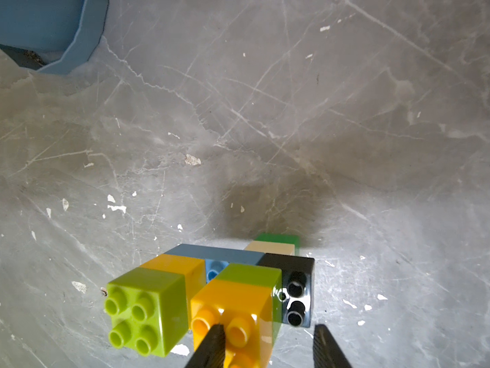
Q1. To reach the blue pot near (18, 28), does the lime-topped prong near (147, 311) need to go left or right, judging by the image?
A1. Left.

Q2. Imagine sliding the blue pot near (18, 28) to where the yellow-topped prong near (231, 311) is: how far left/right, up/down and forward/back does it go, by the camera's axes? (in cm)
A2. Right: 16 cm, down: 16 cm, back: 7 cm.

Q3. Picture-wise, is the lime-topped prong near (147, 311) up or down from the blue pot near (18, 28)?
A3. Down.

Q4. To end up at the lime-topped prong near (147, 311), does the blue pot near (18, 28) have to move farther from the camera or closer to it?
A4. Closer.

